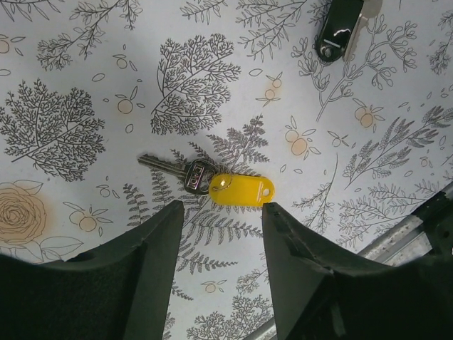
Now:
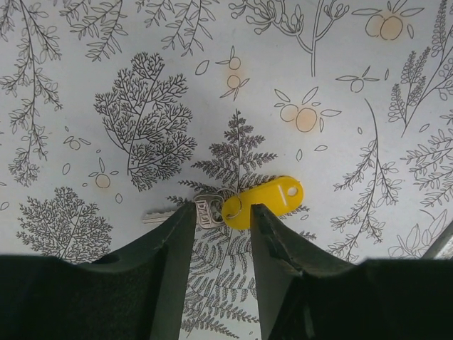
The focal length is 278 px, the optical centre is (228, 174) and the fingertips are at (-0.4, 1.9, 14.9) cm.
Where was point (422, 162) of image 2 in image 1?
[348, 212]
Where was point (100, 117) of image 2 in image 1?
[160, 57]
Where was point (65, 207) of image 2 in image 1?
[71, 109]
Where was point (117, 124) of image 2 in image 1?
[169, 70]
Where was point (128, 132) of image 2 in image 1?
[174, 82]
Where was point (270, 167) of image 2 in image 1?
[260, 167]
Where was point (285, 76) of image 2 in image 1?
[301, 111]
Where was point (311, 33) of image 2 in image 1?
[328, 95]
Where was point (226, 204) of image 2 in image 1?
[216, 178]
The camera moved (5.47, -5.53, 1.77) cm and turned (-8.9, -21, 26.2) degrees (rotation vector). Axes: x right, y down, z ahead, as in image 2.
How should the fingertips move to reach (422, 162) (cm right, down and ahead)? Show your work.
Same point in image 1: (348, 212)
Lens distortion: small
Corrected for the turn = (348, 212) rotated by (8.9, 21, -26.2) degrees = (493, 73)
Shift in y = 73 - 162 = -89 px
Pixels from centre = 73 - 174 = -101 px
Depth = (focal length × move down - pixels from centre × move ahead) / shift = (278 × (-5.53) - (-101) × 1.77) / (-89) = (-1537.34 - (-178.77)) / (-89) = -1358.57 / (-89) = 15.3 cm
Right of the camera ≈ 10.9 cm
Down from the camera ≈ -0.6 cm
From the fingertips = (right, down, depth) - fingertips = (10.9, -0.6, 15.3) - (-0.4, 1.9, 14.9) = (11.3, -2.5, 0.4) cm
Between the fingers? no
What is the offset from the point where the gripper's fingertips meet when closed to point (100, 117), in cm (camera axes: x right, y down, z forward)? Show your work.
Same point in image 1: (160, 57)
Lens distortion: small
Corrected for the turn = (160, 57) rotated by (8.9, 21, -26.2) degrees = (204, 33)
Shift in x = 204 - 100 = 104 px
Pixels from centre = 204 - 228 = -24 px
Depth = (focal length × move right - pixels from centre × move ahead) / shift = (278 × 5.47 - (-24) × 1.77) / 104 = (1520.66 - (-42.48)) / 104 = 1563.14 / 104 = 15.0 cm
Right of the camera = (x - centre x) × depth / focal length = (100 - 228) × 15.0 / 278 = -6.9 cm
Down from the camera = (y - centre y) × depth / focal length = (117 - 174) × 15.0 / 278 = -3.1 cm
From the fingertips = (right, down, depth) - fingertips = (-6.9, -3.1, 15.0) - (-0.4, 1.9, 14.9) = (-6.5, -5.0, 0.1) cm
Between the fingers? no
